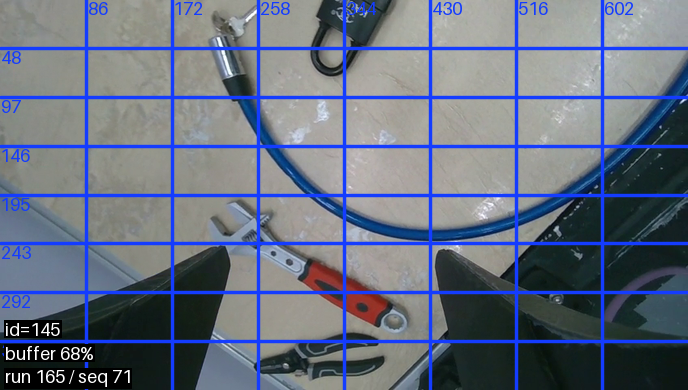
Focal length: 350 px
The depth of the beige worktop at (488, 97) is 31.7 cm.
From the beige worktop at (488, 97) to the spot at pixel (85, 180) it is 48.8 cm.
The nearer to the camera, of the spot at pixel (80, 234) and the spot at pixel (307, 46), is the spot at pixel (307, 46).
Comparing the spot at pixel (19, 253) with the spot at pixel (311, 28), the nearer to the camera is the spot at pixel (311, 28).
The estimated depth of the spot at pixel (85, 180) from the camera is 44.3 cm.
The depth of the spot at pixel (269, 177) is 38.6 cm.
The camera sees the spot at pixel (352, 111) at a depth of 34.6 cm.
